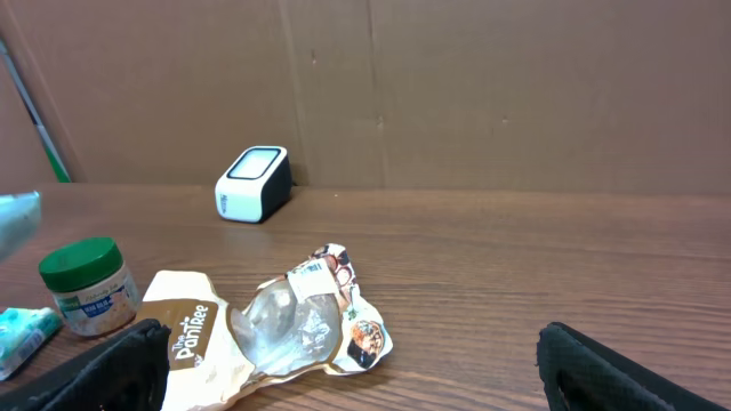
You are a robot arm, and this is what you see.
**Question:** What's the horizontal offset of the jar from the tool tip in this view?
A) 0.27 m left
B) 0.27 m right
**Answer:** A) 0.27 m left

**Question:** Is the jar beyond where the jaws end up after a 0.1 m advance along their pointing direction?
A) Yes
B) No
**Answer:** A) Yes

